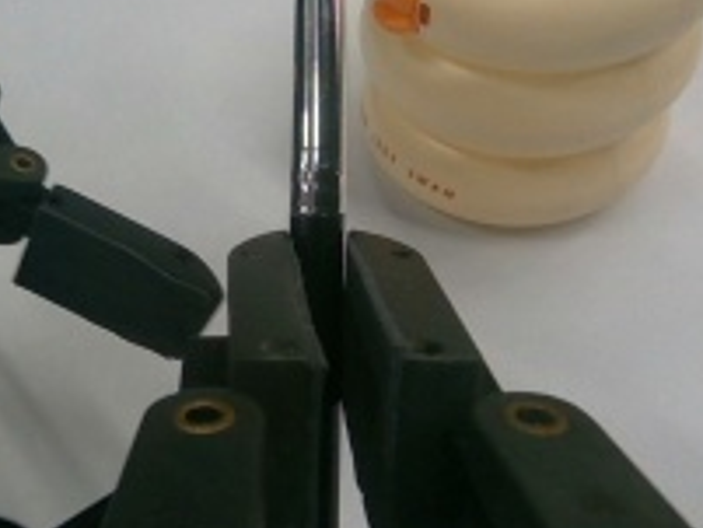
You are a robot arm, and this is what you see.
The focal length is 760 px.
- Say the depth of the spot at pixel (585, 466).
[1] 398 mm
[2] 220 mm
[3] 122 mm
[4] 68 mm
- 4
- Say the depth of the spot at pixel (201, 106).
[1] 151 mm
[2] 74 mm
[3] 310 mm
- 3
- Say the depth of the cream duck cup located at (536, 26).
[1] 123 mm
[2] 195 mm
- 2
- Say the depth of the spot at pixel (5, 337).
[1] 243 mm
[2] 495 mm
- 1
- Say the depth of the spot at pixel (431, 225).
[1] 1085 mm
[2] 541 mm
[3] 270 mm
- 3
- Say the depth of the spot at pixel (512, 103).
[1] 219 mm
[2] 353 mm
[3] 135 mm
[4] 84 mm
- 1
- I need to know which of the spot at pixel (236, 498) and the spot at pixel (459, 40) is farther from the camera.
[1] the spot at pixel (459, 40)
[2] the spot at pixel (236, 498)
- 1
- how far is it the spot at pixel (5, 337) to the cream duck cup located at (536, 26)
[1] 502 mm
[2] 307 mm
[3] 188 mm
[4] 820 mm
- 3
